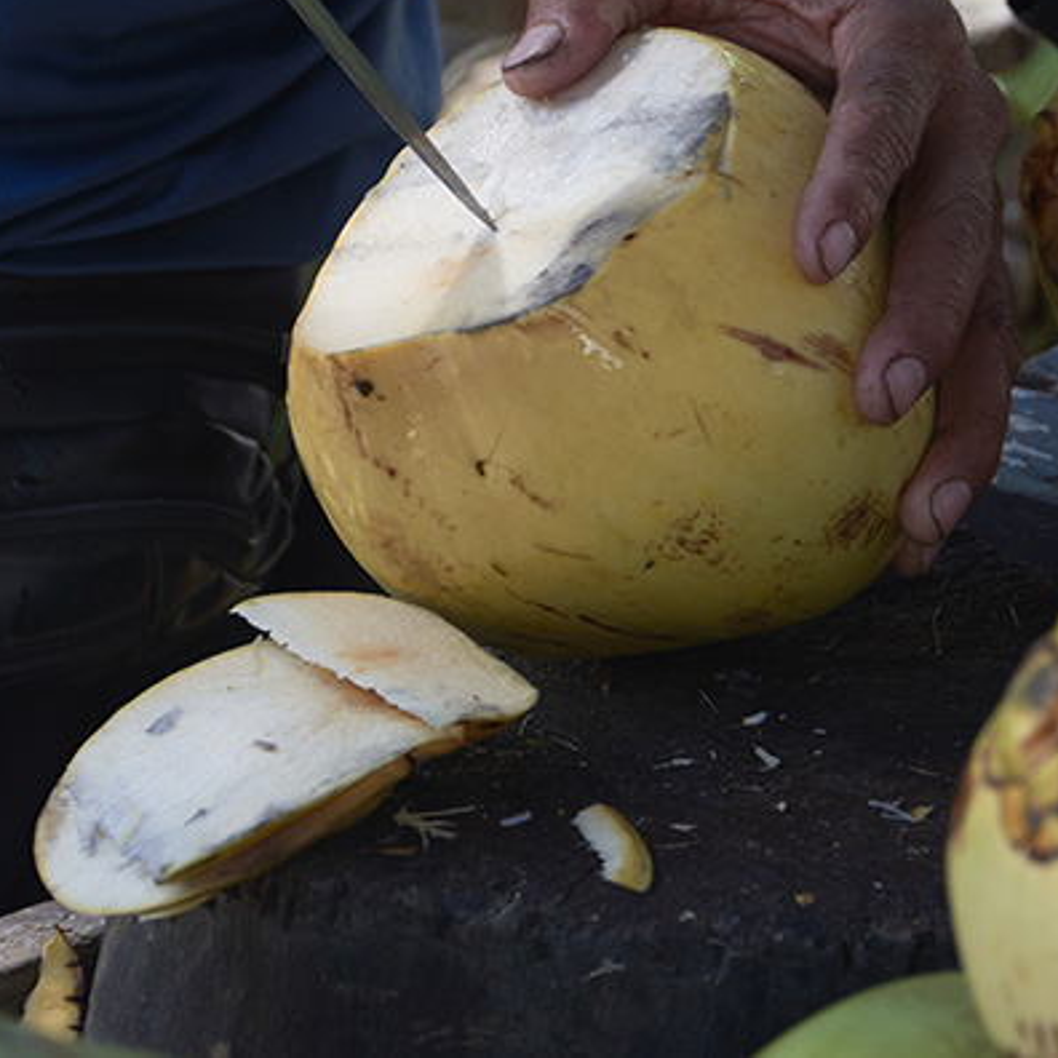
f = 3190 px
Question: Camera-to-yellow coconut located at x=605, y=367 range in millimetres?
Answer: around 895 mm

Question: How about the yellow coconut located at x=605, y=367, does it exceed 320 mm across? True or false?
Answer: false

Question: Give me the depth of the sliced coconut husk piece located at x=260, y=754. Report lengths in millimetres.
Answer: around 852 mm

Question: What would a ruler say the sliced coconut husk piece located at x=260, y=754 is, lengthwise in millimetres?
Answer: around 130 mm

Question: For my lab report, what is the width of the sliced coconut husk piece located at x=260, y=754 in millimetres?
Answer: around 56 mm

